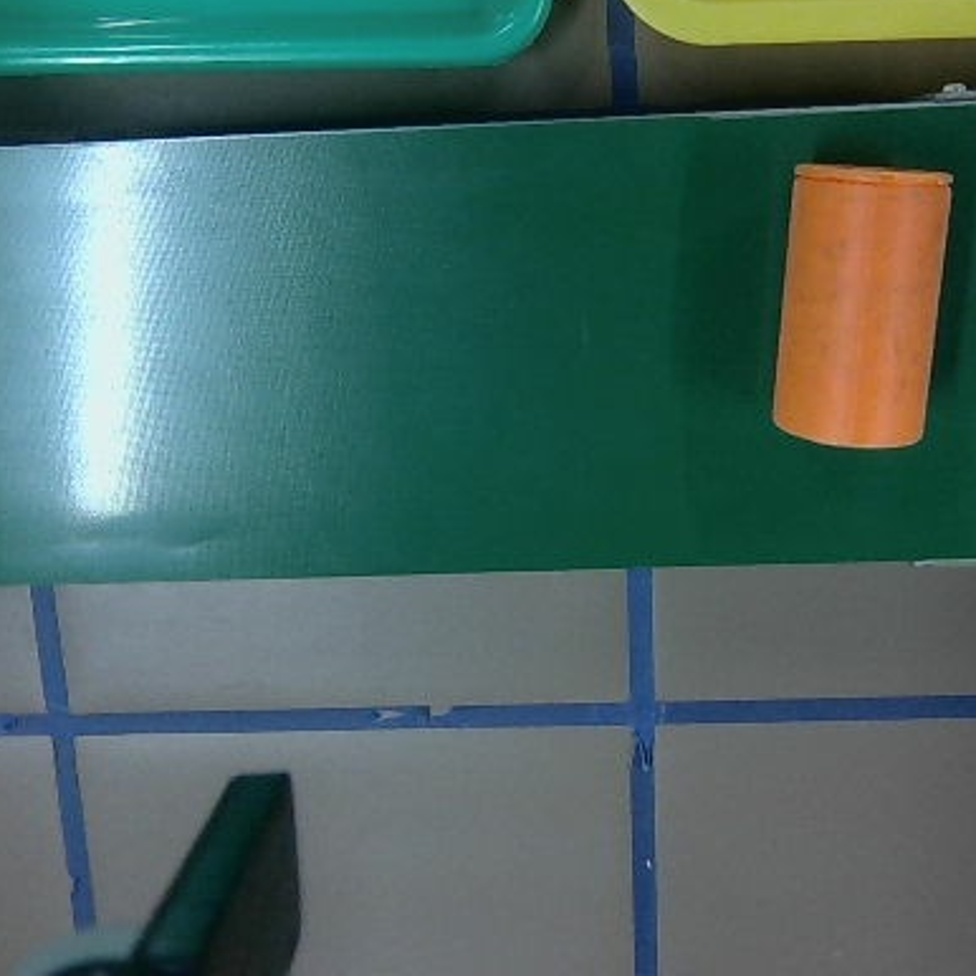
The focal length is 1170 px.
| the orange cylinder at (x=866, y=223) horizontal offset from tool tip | Right by 7.7 centimetres. |
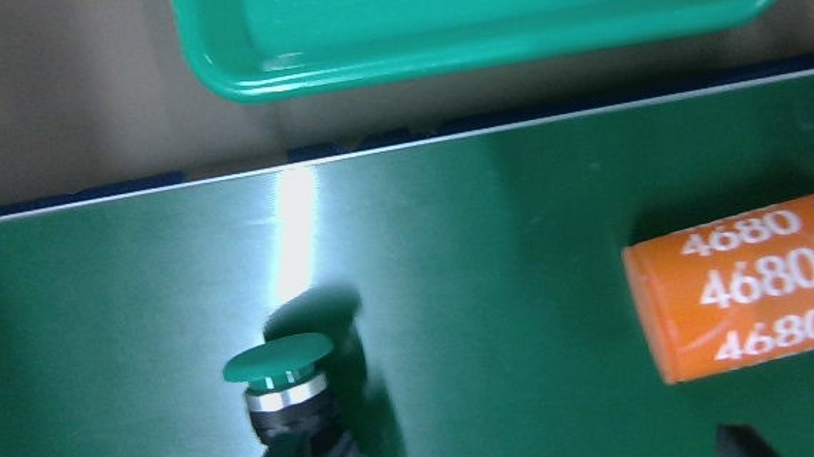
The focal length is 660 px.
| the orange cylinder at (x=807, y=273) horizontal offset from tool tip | Right by 8.4 centimetres. |
